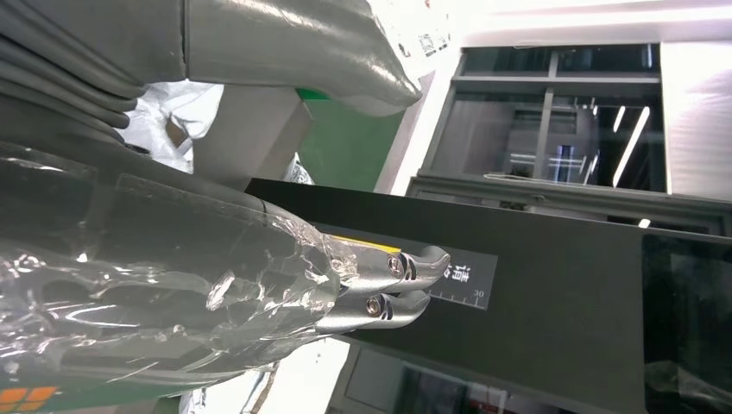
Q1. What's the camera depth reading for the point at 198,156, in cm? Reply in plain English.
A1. Depth: 38.6 cm.

